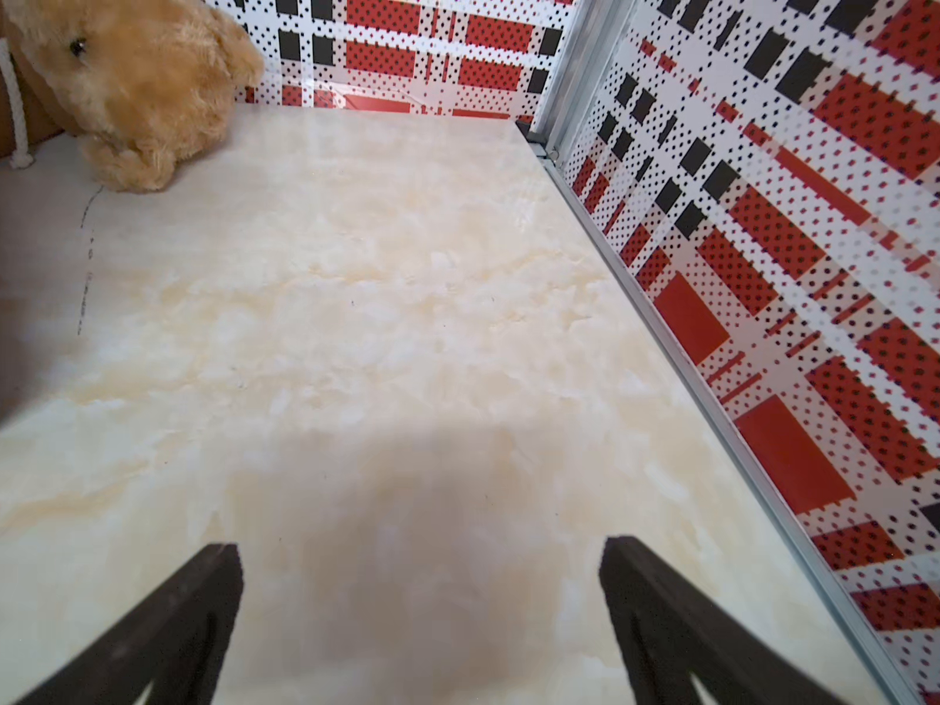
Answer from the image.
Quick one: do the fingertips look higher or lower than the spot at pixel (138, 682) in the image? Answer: higher
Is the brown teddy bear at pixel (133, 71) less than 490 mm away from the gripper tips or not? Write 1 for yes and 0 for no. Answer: 1
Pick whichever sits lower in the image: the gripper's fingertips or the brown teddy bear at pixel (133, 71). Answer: the gripper's fingertips
